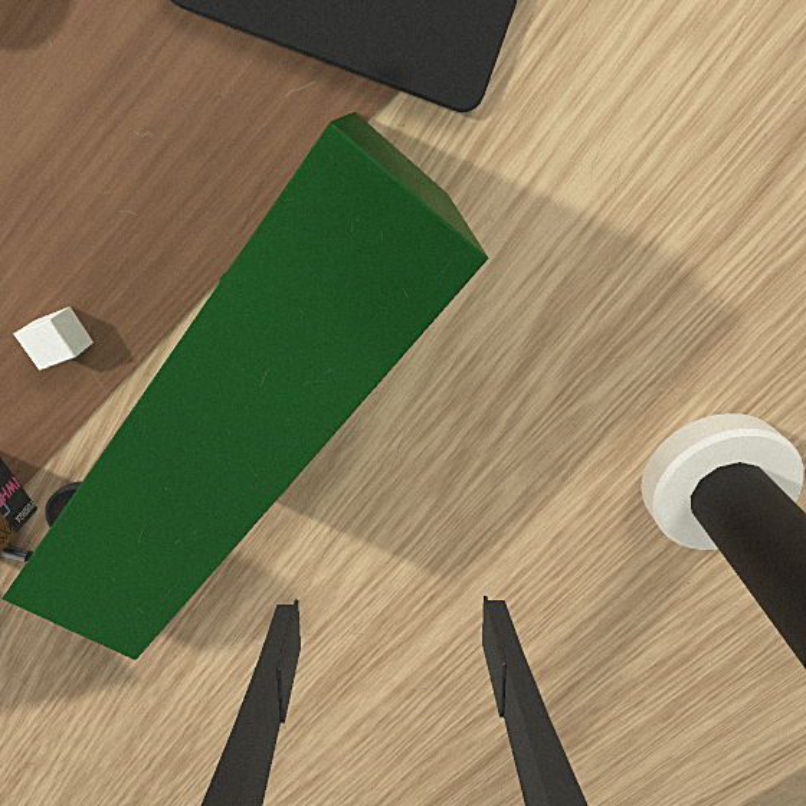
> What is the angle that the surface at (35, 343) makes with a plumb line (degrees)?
90
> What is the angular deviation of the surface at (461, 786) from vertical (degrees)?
90
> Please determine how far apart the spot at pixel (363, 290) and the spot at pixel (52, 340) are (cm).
20.6
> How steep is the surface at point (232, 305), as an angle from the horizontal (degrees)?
0
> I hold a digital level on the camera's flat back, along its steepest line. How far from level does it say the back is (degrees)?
27
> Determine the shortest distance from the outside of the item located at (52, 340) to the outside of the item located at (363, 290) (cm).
4.2
